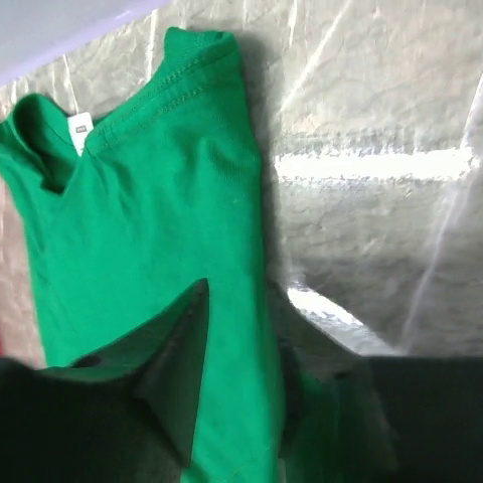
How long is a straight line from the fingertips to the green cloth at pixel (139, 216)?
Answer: 7.4 cm
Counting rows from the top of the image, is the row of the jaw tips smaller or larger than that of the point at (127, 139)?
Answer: larger
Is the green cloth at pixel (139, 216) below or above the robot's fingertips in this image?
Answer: above
